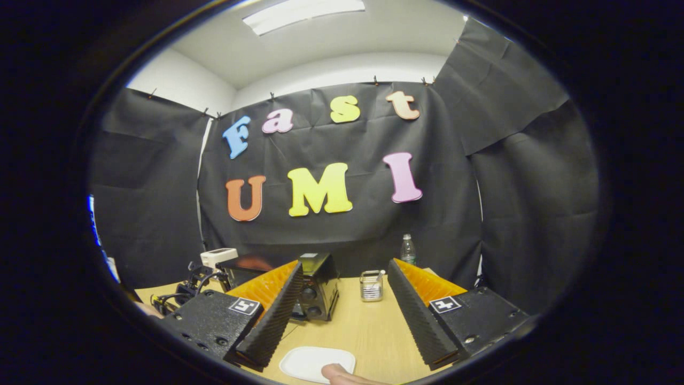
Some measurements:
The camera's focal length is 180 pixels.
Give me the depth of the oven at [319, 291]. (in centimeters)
35.8 centimeters.
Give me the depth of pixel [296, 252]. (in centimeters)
87.5 centimeters.
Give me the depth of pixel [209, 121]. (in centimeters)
105.5 centimeters.
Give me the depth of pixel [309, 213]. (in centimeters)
91.5 centimeters.
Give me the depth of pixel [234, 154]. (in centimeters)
103.7 centimeters.
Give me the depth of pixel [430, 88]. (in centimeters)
94.9 centimeters.
